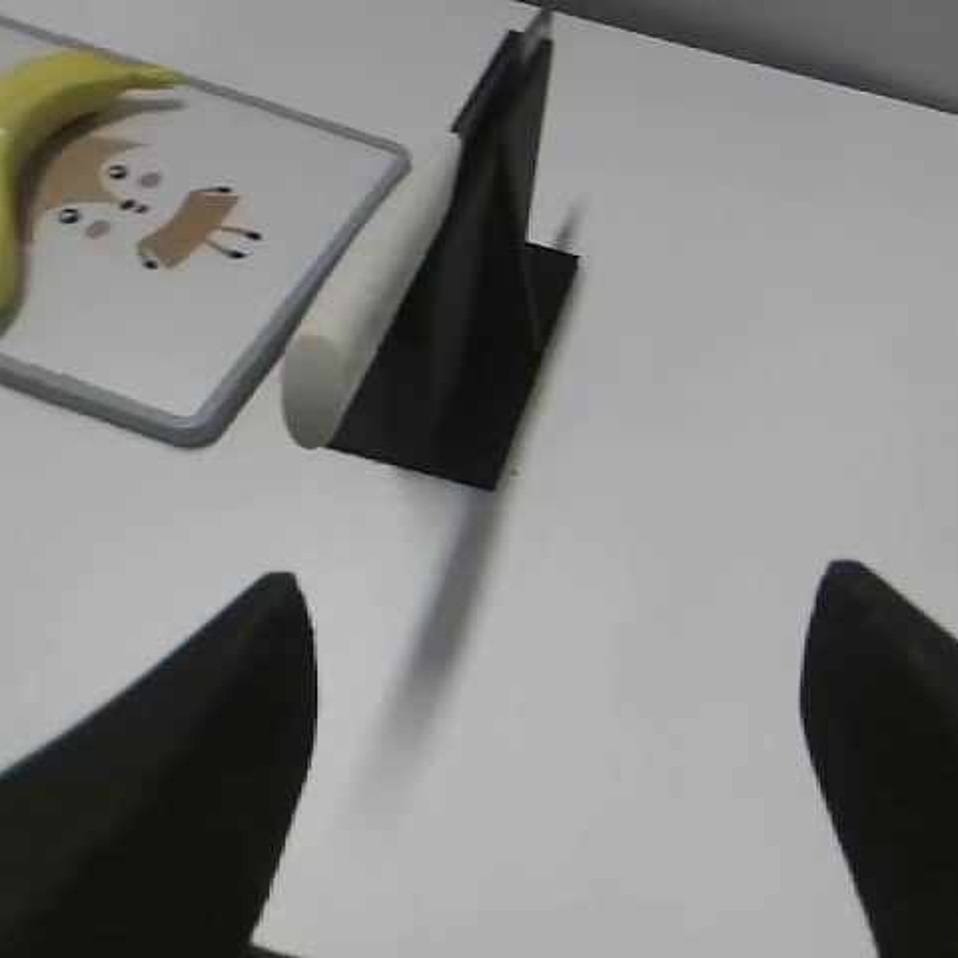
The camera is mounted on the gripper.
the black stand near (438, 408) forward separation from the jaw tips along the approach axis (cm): 26
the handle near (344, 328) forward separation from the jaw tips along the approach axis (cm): 15
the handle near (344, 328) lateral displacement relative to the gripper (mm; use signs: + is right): -57
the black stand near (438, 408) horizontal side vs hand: left
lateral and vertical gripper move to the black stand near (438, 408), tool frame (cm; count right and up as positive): (-5, -8)
